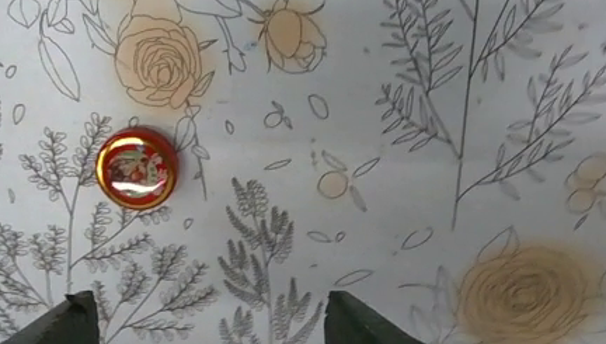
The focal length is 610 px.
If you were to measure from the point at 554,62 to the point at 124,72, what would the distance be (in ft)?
0.404

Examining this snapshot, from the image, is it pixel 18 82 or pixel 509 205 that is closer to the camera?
pixel 18 82

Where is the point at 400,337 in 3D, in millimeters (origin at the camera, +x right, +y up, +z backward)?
(17, -30, -112)

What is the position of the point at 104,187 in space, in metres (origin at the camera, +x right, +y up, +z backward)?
(-0.063, -0.005, -0.185)

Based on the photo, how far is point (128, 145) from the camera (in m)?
0.181

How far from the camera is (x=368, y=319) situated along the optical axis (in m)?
0.121

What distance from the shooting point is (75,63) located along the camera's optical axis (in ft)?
0.585

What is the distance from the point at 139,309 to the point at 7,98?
0.085 m

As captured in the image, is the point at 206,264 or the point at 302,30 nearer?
the point at 302,30

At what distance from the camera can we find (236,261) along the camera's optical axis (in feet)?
0.672

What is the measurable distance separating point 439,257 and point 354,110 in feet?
0.192

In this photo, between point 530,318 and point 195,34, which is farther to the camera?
point 530,318

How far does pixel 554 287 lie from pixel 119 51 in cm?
16.0

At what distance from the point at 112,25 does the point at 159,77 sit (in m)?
0.020

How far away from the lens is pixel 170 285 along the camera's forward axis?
207mm

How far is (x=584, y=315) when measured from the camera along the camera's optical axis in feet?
0.711

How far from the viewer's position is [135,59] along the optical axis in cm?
17.9

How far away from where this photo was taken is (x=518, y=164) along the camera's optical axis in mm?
196

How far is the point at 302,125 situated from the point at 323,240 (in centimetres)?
4.0

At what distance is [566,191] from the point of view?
200mm

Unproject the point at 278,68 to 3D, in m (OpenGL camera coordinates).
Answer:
(-0.008, 0.030, -0.182)
